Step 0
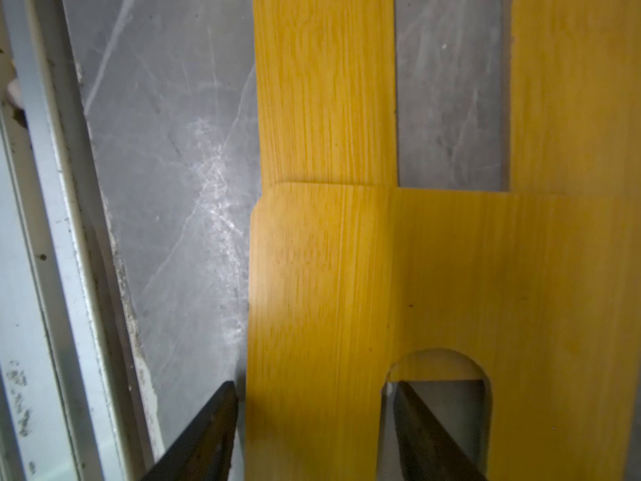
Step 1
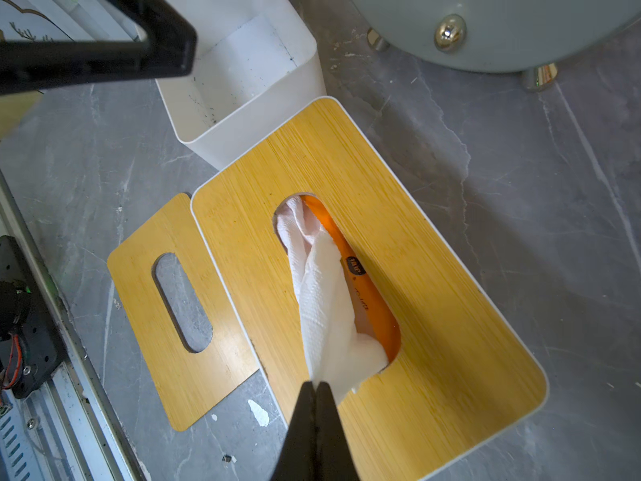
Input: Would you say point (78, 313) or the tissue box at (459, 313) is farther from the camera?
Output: point (78, 313)
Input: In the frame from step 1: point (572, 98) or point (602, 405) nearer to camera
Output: point (602, 405)
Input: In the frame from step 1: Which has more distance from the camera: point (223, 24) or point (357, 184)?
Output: point (223, 24)
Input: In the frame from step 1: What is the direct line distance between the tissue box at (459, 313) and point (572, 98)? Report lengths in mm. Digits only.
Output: 248
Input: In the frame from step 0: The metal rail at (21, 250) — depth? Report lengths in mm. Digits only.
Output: 91
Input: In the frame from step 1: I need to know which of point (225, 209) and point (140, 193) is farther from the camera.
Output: point (140, 193)
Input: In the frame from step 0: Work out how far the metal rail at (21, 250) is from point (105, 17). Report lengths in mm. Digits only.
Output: 81
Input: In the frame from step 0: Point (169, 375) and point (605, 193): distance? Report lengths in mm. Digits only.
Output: 157
